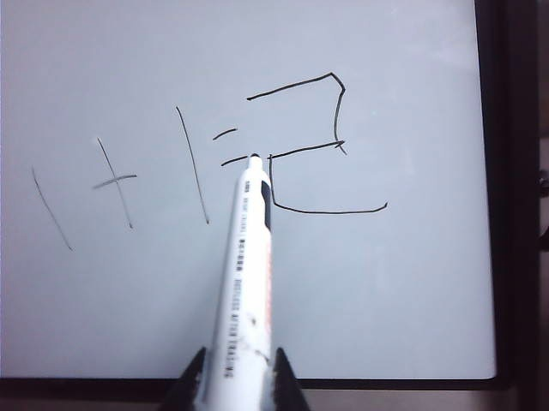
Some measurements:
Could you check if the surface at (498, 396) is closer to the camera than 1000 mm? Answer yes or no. yes
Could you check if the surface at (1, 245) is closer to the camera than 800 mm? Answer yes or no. yes
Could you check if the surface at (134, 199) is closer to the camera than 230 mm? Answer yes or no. no
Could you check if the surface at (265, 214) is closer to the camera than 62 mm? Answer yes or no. no
